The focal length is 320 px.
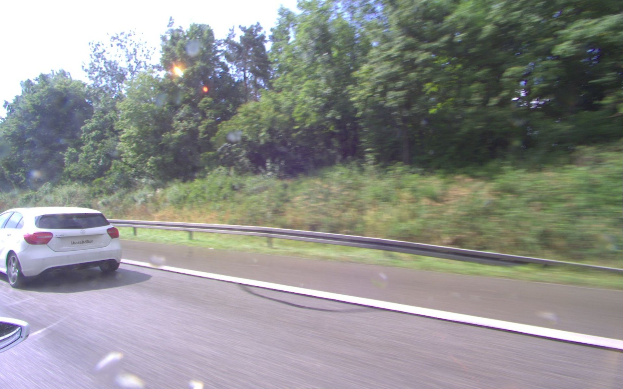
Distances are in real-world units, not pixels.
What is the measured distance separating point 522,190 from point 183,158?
74.7 ft

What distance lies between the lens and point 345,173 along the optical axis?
590 inches

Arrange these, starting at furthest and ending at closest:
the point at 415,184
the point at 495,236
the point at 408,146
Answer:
1. the point at 408,146
2. the point at 415,184
3. the point at 495,236

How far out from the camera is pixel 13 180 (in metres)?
43.9

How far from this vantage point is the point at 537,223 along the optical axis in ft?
29.9

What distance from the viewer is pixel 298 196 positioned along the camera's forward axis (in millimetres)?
14752

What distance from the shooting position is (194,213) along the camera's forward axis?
18009 millimetres

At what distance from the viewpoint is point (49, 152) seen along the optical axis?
3517cm

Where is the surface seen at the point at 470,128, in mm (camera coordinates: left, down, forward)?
(-6524, -2876, 13156)

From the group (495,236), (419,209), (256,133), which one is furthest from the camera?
(256,133)

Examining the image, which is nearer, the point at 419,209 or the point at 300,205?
the point at 419,209

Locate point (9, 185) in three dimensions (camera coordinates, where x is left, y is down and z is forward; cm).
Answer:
(4158, -193, 4383)

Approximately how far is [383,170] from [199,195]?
1121 centimetres

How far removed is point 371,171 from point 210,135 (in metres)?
13.8

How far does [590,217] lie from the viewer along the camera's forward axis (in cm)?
876

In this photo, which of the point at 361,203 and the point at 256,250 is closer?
the point at 256,250

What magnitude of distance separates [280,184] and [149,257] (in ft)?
29.5

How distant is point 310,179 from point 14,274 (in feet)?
39.0

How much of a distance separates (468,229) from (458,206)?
0.97 meters

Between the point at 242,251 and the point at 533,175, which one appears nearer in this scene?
the point at 242,251

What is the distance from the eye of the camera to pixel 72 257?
559 cm

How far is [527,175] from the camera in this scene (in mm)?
10701

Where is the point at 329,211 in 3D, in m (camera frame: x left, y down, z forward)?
(-0.72, 0.43, 12.76)
